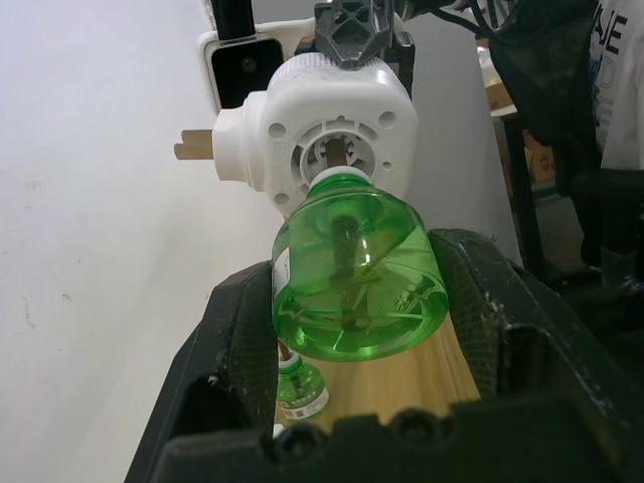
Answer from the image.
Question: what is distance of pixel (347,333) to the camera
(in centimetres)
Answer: approx. 10.0 centimetres

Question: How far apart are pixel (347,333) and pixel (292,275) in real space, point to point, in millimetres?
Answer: approx. 21 millimetres

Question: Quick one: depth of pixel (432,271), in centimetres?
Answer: approx. 9.1 centimetres

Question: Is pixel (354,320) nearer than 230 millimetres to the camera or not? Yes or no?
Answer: yes

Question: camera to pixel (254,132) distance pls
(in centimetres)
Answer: approx. 12.5 centimetres

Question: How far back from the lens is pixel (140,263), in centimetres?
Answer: approx. 34.9 centimetres

